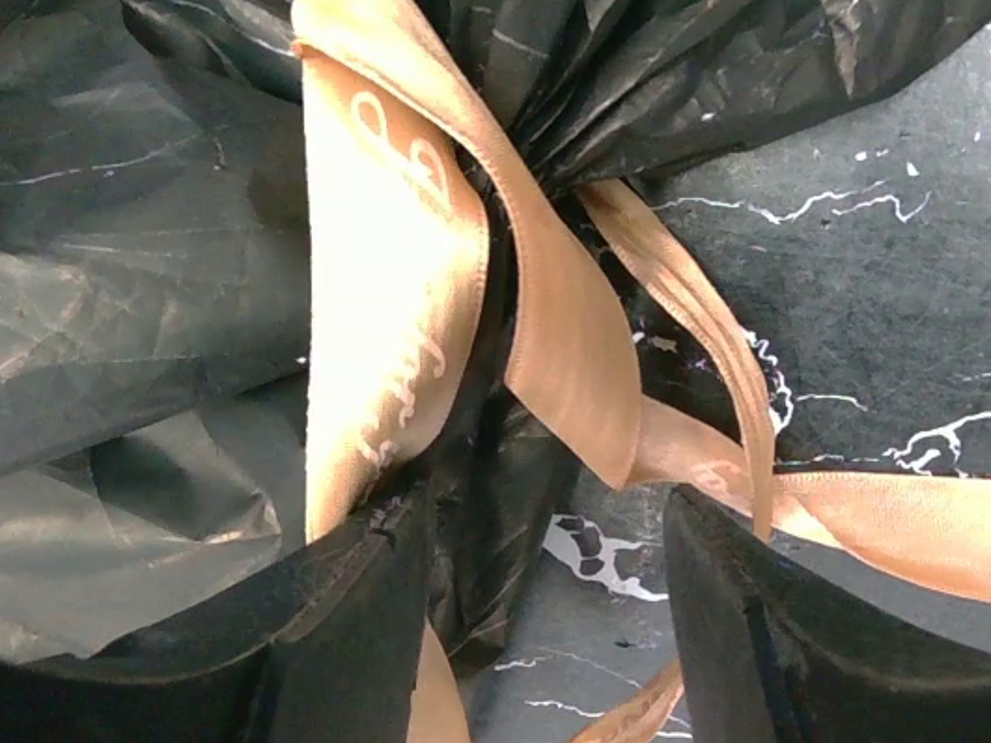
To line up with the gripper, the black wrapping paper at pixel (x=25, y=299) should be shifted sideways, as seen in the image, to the right.
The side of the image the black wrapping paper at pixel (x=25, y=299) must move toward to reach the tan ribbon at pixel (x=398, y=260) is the right.
